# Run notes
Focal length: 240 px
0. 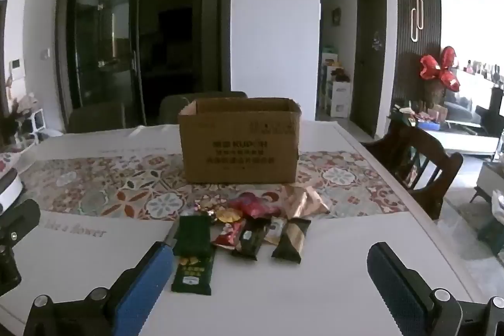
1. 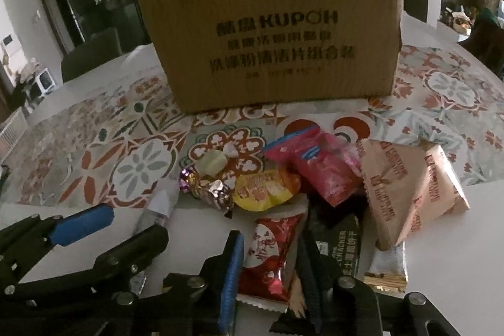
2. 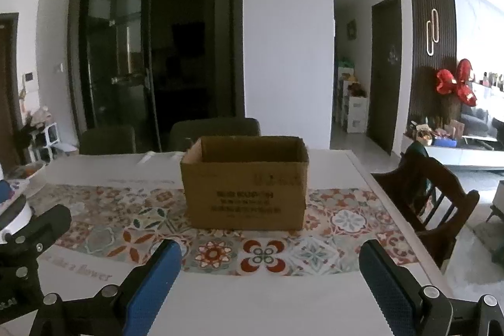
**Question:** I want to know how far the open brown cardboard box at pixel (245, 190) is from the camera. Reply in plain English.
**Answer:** About 428 millimetres from the camera.

